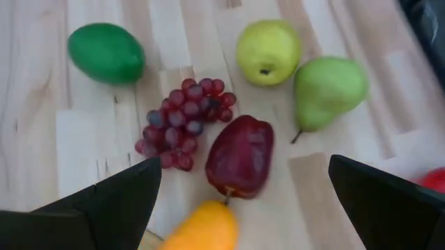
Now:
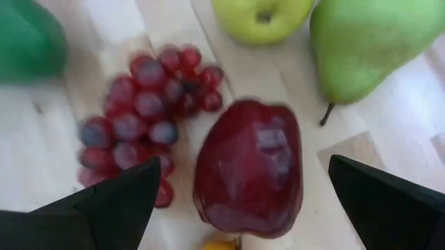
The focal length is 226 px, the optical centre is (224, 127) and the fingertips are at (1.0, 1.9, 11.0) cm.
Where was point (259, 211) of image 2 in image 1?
[242, 175]
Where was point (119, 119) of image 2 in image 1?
[172, 113]
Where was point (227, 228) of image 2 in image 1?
[222, 182]
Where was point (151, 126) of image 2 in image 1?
[188, 122]
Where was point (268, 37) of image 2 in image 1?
[266, 83]
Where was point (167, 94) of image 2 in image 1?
[201, 105]
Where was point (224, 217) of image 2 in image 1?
[223, 175]
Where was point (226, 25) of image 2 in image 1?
[242, 71]
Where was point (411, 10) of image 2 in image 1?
[346, 83]
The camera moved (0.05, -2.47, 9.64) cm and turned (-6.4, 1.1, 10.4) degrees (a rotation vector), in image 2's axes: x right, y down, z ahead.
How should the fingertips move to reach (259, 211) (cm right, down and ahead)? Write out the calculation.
Same point in image 1: (242, 175)
Lens distortion: small
Corrected for the turn = (242, 175) rotated by (6.4, -1.1, -10.4) degrees = (243, 146)
Shift in y = 146 - 211 = -65 px
Pixels from centre = 146 - 127 = 19 px
Depth = (focal length * move down - pixels from centre * move ahead) / shift = (226 * (-2.47) - 19 * 9.64) / (-65) = (-558.22 - 183.16) / (-65) = -741.38 / (-65) = 11.4 cm
Right of the camera = (x - centre x) * depth / focal length = (259 - 224) * 11.4 / 226 = 1.8 cm
Down from the camera = (y - centre y) * depth / focal length = (211 - 127) * 11.4 / 226 = 4.2 cm
From the fingertips = (right, down, depth) - fingertips = (1.8, 4.2, 11.4) - (1.0, 1.9, 11.0) = (0.8, 2.3, 0.4) cm
Would the fingertips close on that exact spot? no
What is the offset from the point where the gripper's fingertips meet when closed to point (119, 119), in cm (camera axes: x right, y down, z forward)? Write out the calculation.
Same point in image 1: (172, 113)
Lens distortion: small
Corrected for the turn = (172, 113) rotated by (6.4, -1.1, -10.4) degrees = (163, 98)
Shift in x = 163 - 119 = 44 px
Pixels from centre = 163 - 224 = -61 px
Depth = (focal length * move right - pixels from centre * move ahead) / shift = (226 * 0.05 - (-61) * 9.64) / 44 = (11.3 - (-588.04)) / 44 = 599.34 / 44 = 13.6 cm
Right of the camera = (x - centre x) * depth / focal length = (119 - 224) * 13.6 / 226 = -6.3 cm
Down from the camera = (y - centre y) * depth / focal length = (119 - 127) * 13.6 / 226 = -0.5 cm
From the fingertips = (right, down, depth) - fingertips = (-6.3, -0.5, 13.6) - (1.0, 1.9, 11.0) = (-7.3, -2.4, 2.6) cm
Would the fingertips close on that exact spot? no
